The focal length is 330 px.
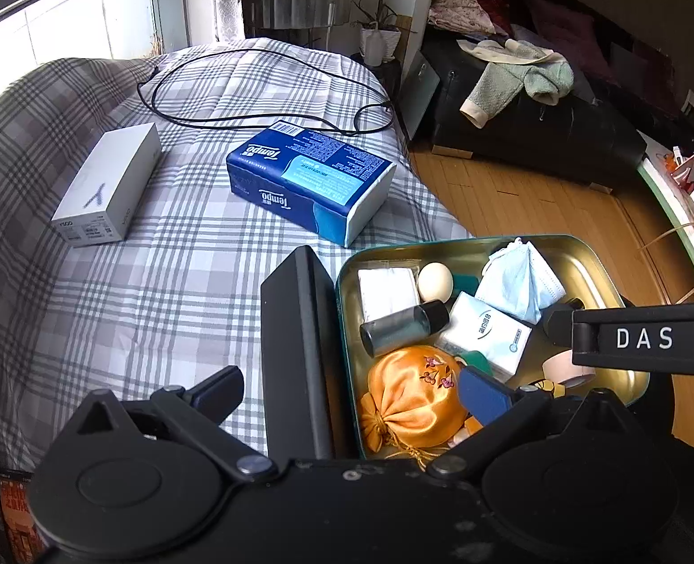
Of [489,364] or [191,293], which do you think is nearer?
[489,364]

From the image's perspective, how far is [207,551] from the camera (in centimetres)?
3.5

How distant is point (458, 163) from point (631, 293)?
2.615 feet

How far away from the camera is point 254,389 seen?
0.831 ft

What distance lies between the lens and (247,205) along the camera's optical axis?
1.186ft

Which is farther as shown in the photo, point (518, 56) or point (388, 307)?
point (518, 56)

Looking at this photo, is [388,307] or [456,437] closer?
[456,437]

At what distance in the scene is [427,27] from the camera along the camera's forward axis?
953 mm

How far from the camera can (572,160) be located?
3.365ft

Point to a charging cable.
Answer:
(255, 104)

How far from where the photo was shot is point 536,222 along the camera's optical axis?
0.975m

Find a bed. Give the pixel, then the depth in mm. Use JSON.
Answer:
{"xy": [166, 270], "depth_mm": 306}

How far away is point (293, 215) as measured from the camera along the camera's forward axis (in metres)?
0.340

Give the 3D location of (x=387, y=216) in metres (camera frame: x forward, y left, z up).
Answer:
(0.371, -0.046, 0.074)

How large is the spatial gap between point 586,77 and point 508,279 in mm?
1941

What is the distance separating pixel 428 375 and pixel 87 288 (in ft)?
1.160

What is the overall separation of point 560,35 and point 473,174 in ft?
4.923

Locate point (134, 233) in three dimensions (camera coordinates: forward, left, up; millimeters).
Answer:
(331, 249, 57)

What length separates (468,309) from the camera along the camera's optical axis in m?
0.273

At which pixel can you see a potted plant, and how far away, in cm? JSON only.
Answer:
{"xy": [381, 38], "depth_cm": 89.1}

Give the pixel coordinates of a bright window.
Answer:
[54,28]
